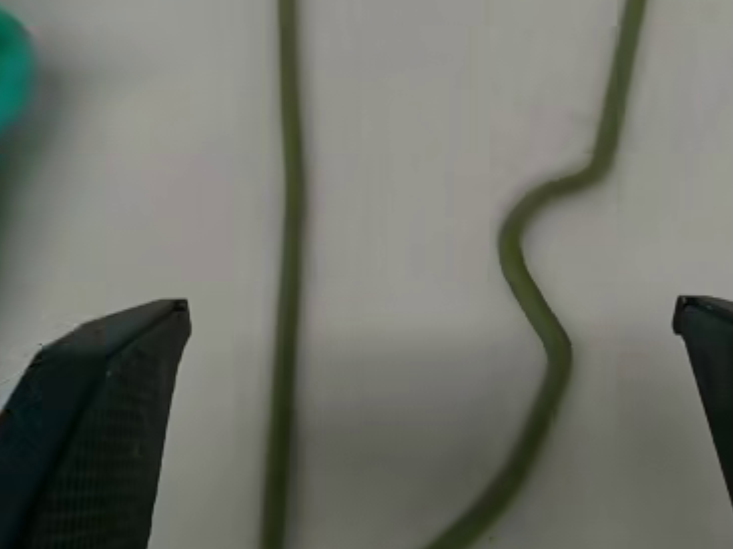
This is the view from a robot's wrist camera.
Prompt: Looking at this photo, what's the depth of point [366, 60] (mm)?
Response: 169 millimetres.

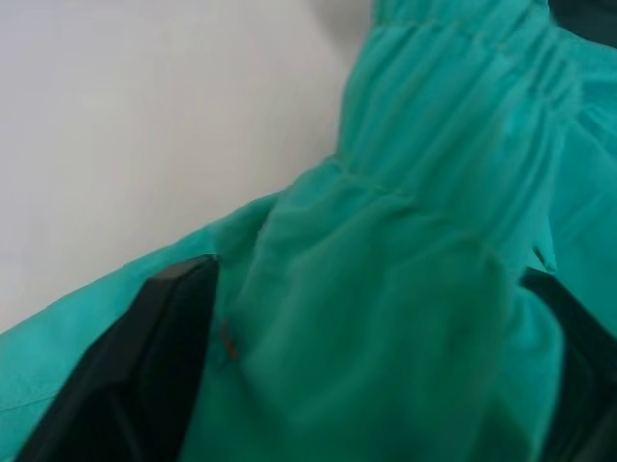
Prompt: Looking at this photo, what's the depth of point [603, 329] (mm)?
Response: 67 millimetres.

